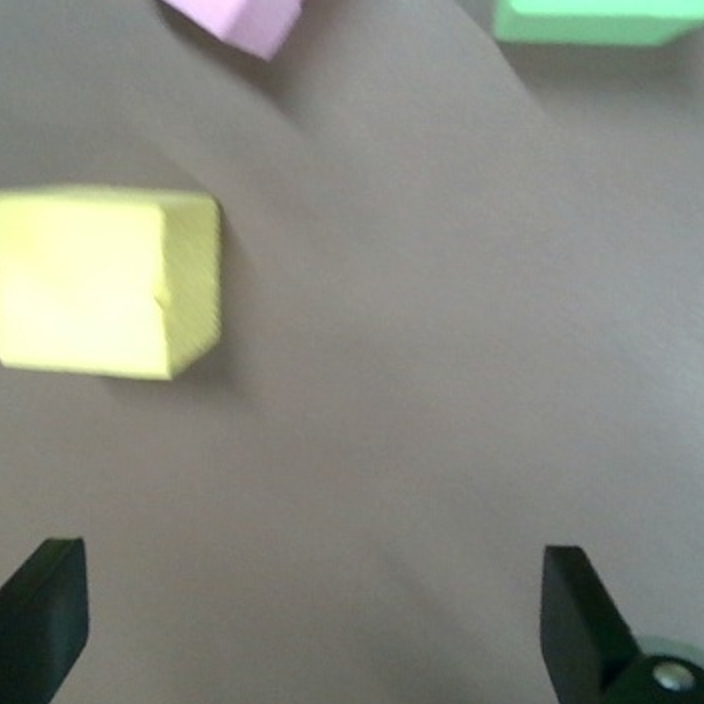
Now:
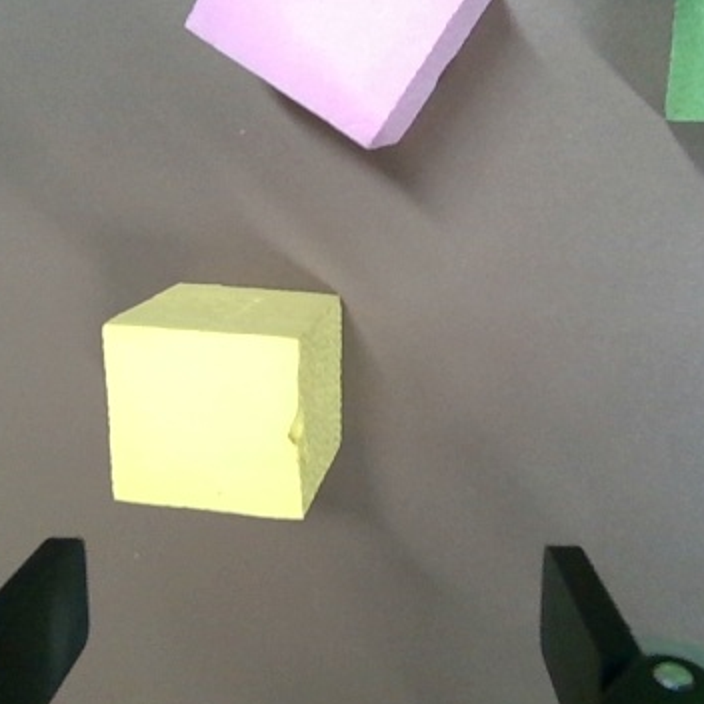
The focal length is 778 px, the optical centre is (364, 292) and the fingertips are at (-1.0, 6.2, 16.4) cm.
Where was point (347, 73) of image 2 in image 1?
out of view
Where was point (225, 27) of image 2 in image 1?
out of view
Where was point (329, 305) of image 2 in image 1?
[204, 201]
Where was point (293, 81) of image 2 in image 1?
out of view
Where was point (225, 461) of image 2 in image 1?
[98, 322]
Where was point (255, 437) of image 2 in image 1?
[124, 299]
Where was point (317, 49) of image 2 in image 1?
out of view
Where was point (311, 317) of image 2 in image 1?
[182, 202]
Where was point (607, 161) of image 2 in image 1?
[447, 76]
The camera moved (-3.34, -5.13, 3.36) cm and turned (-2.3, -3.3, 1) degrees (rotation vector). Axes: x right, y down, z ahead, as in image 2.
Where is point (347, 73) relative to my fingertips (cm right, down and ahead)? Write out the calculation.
In image 1: out of view, so can't triangulate
Estimated depth ≈ 20.7 cm
Right of the camera = (x − centre x) × depth ÷ focal length = (347 − 364) × 20.7 ÷ 778 = -0.5 cm
Down from the camera = (y − centre y) × depth ÷ focal length = (73 − 292) × 20.7 ÷ 778 = -5.8 cm
From the fingertips = (right, down, depth) − fingertips = (-0.5, -5.8, 20.7) − (-1.0, 6.2, 16.4) = (0.5, -12.0, 4.3) cm
Between the fingers? no
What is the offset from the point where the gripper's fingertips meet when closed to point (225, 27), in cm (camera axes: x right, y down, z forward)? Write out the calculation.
In image 1: out of view, so can't triangulate
Estimated depth ≈ 21.0 cm
Right of the camera = (x − centre x) × depth ÷ focal length = (225 − 364) × 21.0 ÷ 778 = -3.8 cm
Down from the camera = (y − centre y) × depth ÷ focal length = (27 − 292) × 21.0 ÷ 778 = -7.2 cm
From the fingertips = (right, down, depth) − fingertips = (-3.8, -7.2, 21.0) − (-1.0, 6.2, 16.4) = (-2.8, -13.4, 4.6) cm
Between the fingers? no
